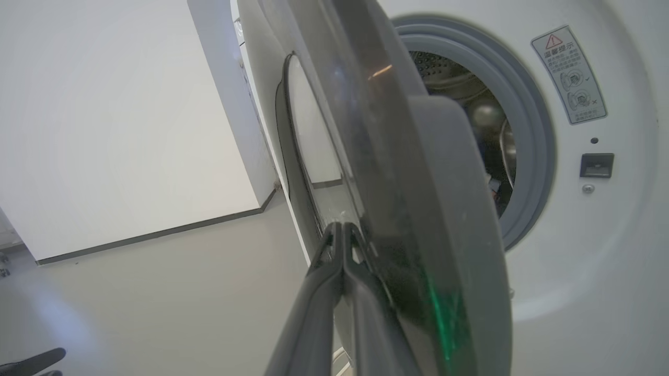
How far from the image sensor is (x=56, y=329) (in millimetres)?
907

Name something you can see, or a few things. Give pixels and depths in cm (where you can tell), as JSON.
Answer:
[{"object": "grey gasket", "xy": [523, 104], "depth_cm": 22.0}, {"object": "white wall", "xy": [130, 130], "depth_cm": 141.5}, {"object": "steel drum", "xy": [450, 73]}]

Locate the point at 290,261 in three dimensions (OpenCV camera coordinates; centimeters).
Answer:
(-16.5, 29.6, 101.6)

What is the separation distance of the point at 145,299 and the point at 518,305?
3.997 feet

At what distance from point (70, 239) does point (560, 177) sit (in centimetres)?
234.6

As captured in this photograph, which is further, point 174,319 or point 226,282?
point 226,282

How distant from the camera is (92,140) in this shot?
141.1 cm

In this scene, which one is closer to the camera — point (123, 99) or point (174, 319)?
point (174, 319)

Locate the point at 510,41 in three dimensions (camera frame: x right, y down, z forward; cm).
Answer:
(14.5, -11.8, 20.5)

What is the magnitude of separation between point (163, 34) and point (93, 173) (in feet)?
2.95

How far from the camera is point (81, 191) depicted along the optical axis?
1500 mm

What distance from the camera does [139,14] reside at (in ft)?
4.06

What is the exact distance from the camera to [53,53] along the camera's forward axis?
122.7 cm

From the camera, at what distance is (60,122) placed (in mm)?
1364

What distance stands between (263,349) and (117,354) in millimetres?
472

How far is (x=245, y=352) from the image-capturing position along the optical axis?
2.178 feet

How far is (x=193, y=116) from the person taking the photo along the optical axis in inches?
55.32

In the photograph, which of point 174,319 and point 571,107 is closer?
point 571,107
